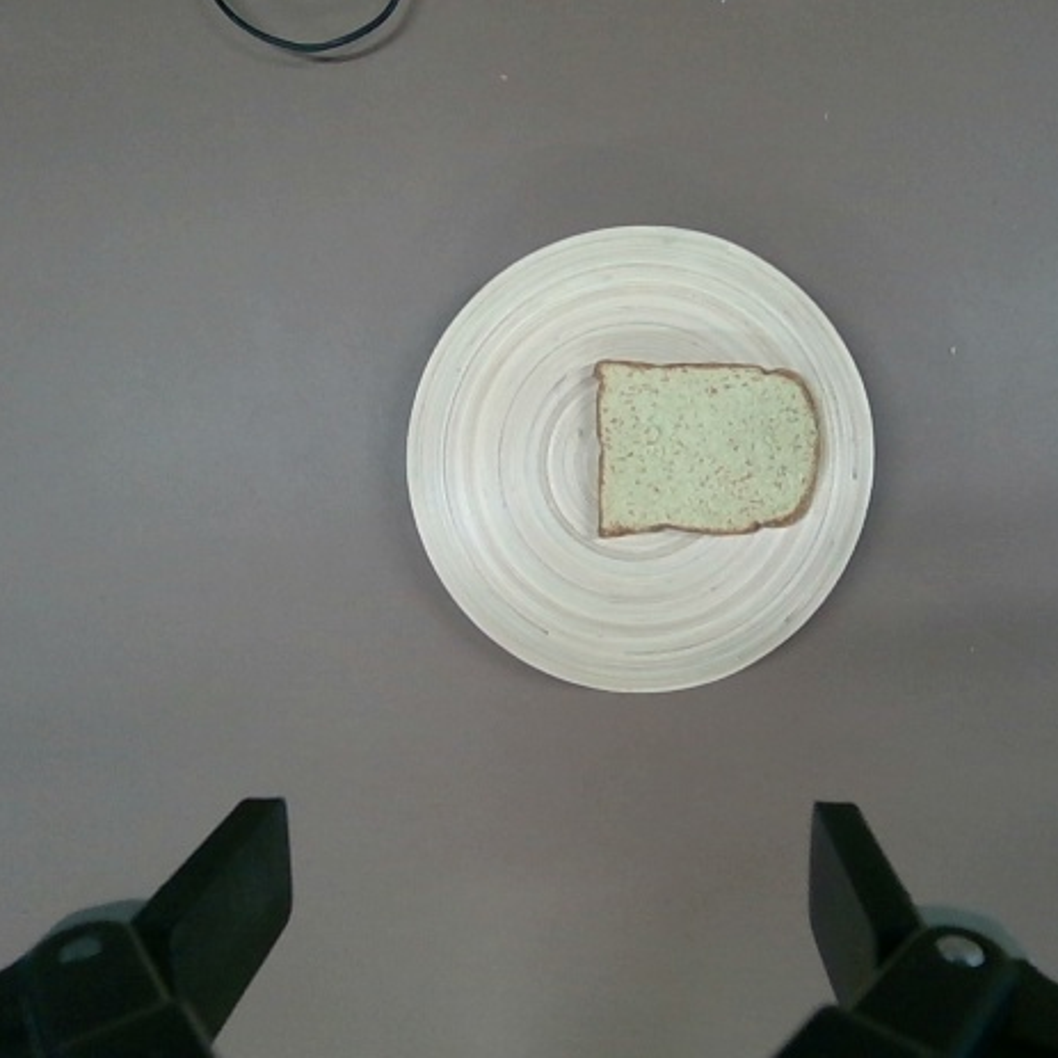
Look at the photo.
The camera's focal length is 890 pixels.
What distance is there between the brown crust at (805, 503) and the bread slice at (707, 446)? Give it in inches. 2.9 inches
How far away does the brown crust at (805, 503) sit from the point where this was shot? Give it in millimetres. 571 millimetres
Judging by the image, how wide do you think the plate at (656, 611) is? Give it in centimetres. 30.0 centimetres
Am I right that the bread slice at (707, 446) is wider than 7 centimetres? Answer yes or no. yes
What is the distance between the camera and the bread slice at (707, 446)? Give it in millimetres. 578 millimetres
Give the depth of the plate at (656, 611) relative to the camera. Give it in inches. 23.6 inches
